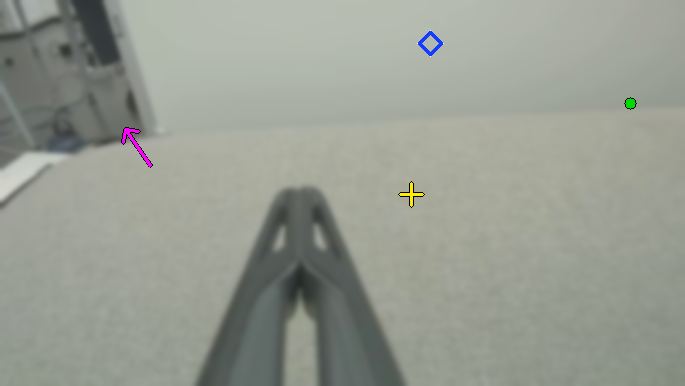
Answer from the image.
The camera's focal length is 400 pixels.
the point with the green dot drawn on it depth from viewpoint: 0.737 meters.
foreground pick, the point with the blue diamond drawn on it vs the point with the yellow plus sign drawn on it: The point with the yellow plus sign drawn on it.
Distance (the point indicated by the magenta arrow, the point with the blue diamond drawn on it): 1.117 meters.
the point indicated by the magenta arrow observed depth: 1.300 meters.
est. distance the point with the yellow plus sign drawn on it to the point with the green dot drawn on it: 0.604 meters.
